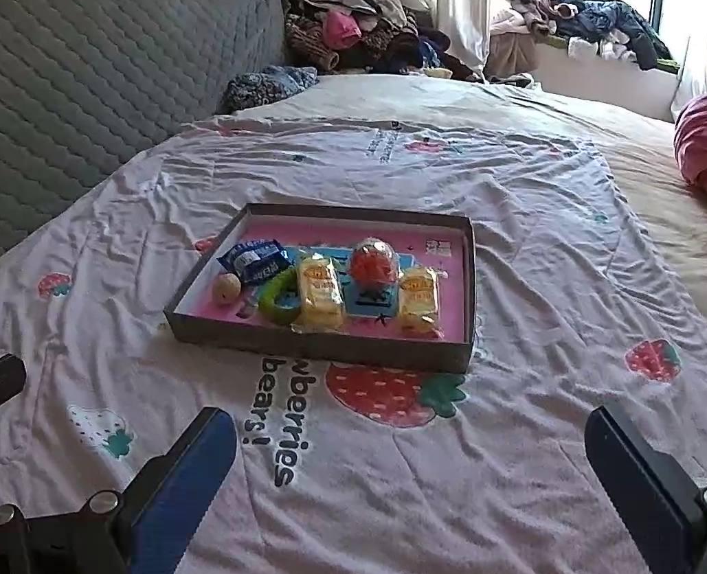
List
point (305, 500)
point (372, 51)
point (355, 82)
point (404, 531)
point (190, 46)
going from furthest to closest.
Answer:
point (372, 51) > point (355, 82) > point (190, 46) > point (305, 500) > point (404, 531)

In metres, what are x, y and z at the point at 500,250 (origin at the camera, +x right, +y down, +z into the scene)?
(0.183, -0.046, 0.503)

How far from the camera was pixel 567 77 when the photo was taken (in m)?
2.27

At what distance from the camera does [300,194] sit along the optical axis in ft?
2.08

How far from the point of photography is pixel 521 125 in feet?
3.27

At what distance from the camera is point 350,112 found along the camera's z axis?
1.09 m

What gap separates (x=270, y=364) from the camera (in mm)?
385

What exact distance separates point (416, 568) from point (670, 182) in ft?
3.02

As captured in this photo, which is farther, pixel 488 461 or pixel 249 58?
pixel 249 58

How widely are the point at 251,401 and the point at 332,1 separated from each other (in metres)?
1.98

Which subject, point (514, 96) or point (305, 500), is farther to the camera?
point (514, 96)

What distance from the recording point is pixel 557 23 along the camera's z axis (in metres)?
2.14

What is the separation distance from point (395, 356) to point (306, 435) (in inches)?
4.17

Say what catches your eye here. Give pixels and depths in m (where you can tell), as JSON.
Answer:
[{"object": "green ring", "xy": [279, 303]}, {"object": "shallow dark tray", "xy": [314, 347], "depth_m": 0.379}, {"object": "blue snack packet", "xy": [252, 257], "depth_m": 0.469}, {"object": "small tan ball", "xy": [226, 288], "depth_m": 0.435}]

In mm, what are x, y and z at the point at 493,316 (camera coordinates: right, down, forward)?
(144, 30, 417)

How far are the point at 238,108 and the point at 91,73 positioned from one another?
0.57 m

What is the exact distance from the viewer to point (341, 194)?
2.061ft

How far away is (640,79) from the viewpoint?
6.934 ft
